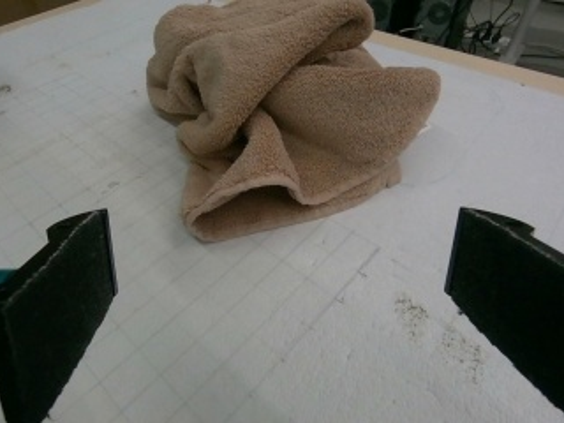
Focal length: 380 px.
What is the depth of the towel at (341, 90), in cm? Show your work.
Physical span ≈ 17.5 cm
Edge pixels: (176, 128), (432, 70)
Span in the image = √((432 - 176)² + (128 - 70)²) = 262 px
Depth = focal length · physical span / span in the image = 380 · 17.5 / 262 = 25.4 cm
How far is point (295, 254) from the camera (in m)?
0.239
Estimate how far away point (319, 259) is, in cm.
23.4
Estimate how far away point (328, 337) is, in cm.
19.8
